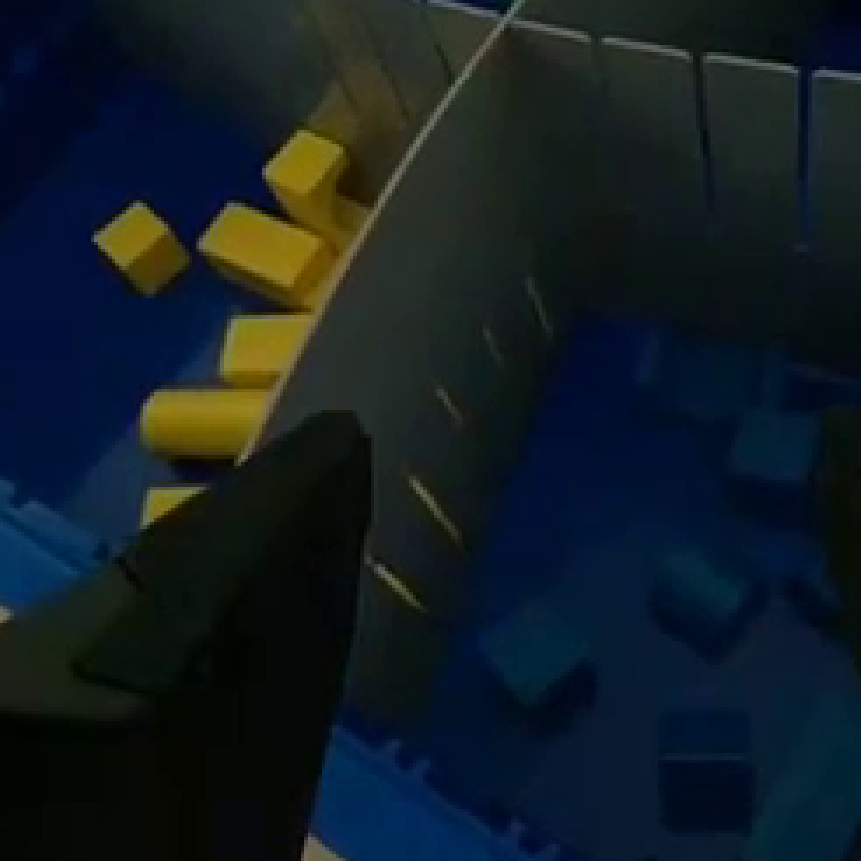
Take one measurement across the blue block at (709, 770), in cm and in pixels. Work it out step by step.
True span: about 3.1 cm
Opposite edges: (659, 770), (750, 770)
Span in the image = 750 - 659 = 91 px
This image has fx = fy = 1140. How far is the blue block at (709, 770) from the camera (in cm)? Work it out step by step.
Depth = focal length * true span / span in the image = 1140 * 3.1 / 91 = 38.8 cm
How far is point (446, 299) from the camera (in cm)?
38.3
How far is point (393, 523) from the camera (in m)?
0.384
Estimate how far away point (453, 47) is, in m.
0.381
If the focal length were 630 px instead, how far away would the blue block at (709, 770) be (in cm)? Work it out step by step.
Depth = focal length * true span / span in the image = 630 * 3.1 / 91 = 21.5 cm
